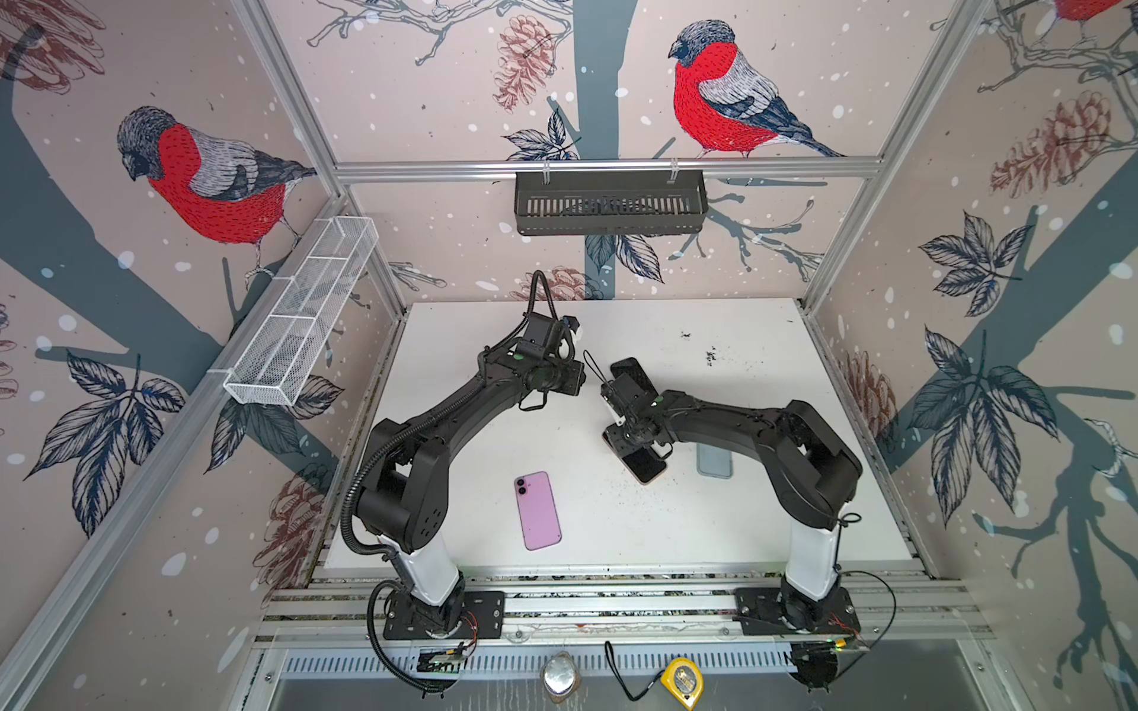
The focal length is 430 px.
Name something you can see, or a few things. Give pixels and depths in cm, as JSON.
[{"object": "white mesh tray", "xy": [270, 370], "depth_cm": 71.1}, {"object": "black wire basket", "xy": [544, 205], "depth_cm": 95.8}, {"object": "purple phone", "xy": [539, 522], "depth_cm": 85.5}]
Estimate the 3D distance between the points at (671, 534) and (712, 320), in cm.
59.9
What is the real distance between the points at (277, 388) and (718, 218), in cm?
98.1
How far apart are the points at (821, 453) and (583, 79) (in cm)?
77.8
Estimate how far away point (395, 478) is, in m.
0.50
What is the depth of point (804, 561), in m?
0.60
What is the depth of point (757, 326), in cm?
119.5
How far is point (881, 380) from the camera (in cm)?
97.0
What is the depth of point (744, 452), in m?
0.56
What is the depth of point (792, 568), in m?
0.63
